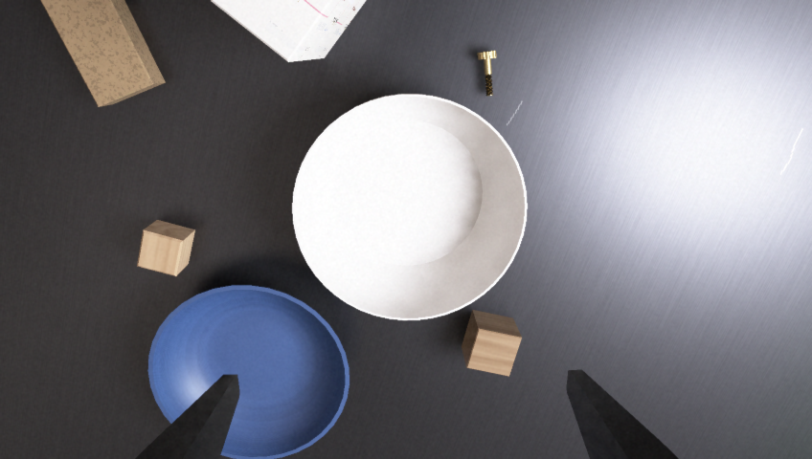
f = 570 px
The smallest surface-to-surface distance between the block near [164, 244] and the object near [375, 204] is 81 mm.
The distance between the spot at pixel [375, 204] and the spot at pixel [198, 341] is 166 mm.
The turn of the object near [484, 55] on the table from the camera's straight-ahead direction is 3 deg.
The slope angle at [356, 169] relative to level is 0 deg.
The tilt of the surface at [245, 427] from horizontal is 44 deg.
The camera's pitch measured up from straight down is 17 deg.
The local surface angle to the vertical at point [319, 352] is 59 deg.
